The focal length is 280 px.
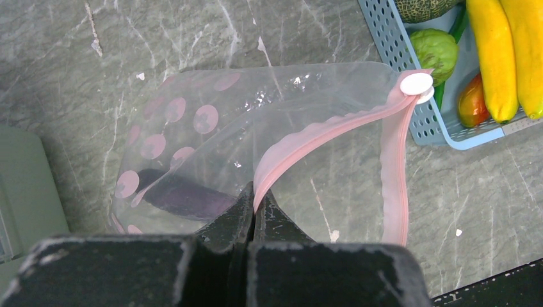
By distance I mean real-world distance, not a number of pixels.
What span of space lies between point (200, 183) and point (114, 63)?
8.57 inches

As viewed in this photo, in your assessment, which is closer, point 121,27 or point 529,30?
point 529,30

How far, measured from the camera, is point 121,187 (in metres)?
0.378

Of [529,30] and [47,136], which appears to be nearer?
[529,30]

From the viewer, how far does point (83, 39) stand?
1.299ft

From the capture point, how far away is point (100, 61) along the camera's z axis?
1.294 ft

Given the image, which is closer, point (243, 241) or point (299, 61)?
point (243, 241)

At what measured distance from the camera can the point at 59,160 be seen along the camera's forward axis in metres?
0.387

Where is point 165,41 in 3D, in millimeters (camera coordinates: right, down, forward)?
(-152, -165, 397)

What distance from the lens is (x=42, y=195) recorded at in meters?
0.347

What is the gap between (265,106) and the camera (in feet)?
1.272

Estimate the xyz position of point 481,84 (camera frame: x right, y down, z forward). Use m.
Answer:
(0.274, -0.092, 0.356)

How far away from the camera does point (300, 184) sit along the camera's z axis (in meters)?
0.389

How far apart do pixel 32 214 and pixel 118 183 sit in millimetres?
96

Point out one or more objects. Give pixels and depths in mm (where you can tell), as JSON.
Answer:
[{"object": "white slider", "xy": [415, 84], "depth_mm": 139}, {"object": "purple eggplant", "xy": [186, 198]}, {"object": "clear zip-top bag", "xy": [269, 116]}]

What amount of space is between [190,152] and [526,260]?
49.4 cm

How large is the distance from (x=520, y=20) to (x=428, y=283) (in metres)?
0.343

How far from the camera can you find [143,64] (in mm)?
395
